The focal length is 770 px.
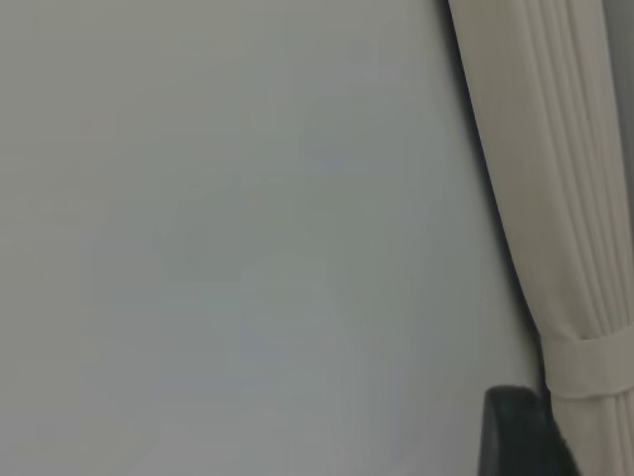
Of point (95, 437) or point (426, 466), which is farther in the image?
point (426, 466)

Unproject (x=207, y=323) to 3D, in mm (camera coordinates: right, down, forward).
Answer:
(-79, 62, 556)

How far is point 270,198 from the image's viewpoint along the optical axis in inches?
23.55

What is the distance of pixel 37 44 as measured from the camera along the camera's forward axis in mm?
466

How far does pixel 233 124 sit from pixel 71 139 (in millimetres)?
128

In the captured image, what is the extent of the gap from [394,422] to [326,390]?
102 millimetres

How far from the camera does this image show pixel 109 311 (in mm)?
500

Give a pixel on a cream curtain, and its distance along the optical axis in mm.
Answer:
(563, 210), 768 mm

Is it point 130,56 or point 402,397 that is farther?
point 402,397

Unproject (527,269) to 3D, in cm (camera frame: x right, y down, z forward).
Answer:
(22.7, 3.4, 83.4)

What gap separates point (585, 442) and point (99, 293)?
63.5 centimetres

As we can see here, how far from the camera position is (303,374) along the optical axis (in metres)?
0.627

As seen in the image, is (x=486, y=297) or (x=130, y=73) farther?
(x=486, y=297)

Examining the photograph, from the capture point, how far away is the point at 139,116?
515 millimetres

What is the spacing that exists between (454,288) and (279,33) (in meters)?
0.318

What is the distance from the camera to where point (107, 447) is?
500 millimetres

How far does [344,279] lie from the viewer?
65.9cm

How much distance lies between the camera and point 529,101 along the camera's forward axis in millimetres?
735
